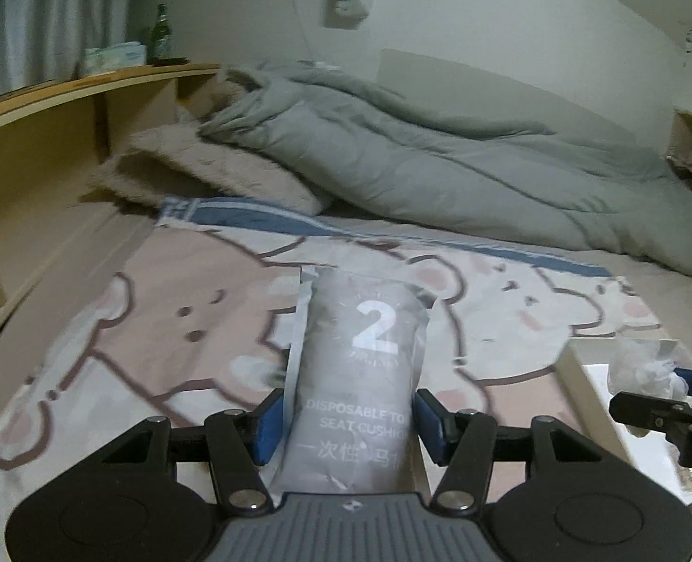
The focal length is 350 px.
Is the beige fluffy pillow at pixel (211, 173) less than 40 cm out from the lens?
no

From this vantage point, how far off is pixel (87, 389) (centimetres)?
27.7 cm.

How far off is the grey packet at pixel (359, 372) from whoever took this picture (centimetres)?
The depth is 13.4 cm.

Which is closer: the bear-print blanket at pixel (173, 329), pixel (367, 212)?
The bear-print blanket at pixel (173, 329) is closer to the camera.

Work out whether the crumpled grey duvet at pixel (447, 173) or pixel (434, 369) is the more distant one.
Probably the crumpled grey duvet at pixel (447, 173).

dist the grey packet at pixel (359, 372) to the bear-print blanket at pixel (173, 329) (centimetres)?
roughly 33.5 cm

Measured from the camera, is pixel (368, 403) farther than pixel (483, 398)?
no

